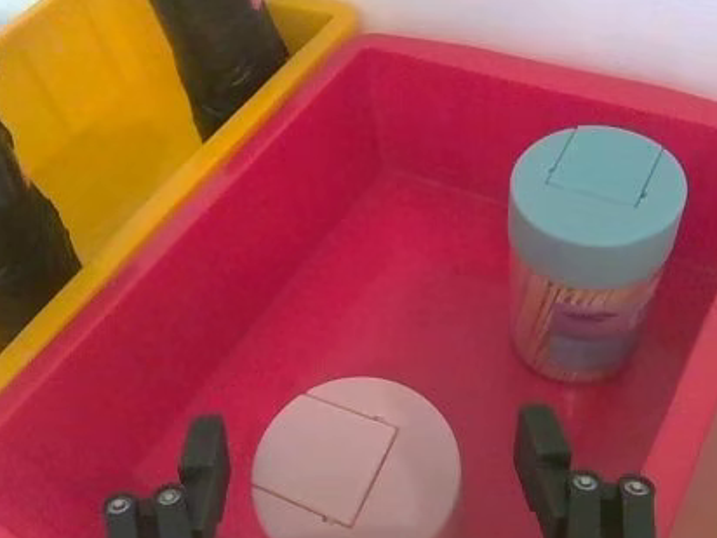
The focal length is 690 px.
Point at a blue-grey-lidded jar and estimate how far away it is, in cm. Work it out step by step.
Pixel: (597, 241)
Opposite edges: (510, 253), (670, 253)
Size in pixels = 670 - 510 = 160 px
True size: about 4.5 cm
Depth = focal length * true size / size in pixels = 690 * 4.5 / 160 = 19.4 cm
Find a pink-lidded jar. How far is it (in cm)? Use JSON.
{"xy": [355, 476], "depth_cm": 15.6}
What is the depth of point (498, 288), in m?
0.283
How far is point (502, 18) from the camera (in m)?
0.279
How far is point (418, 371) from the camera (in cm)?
26.9
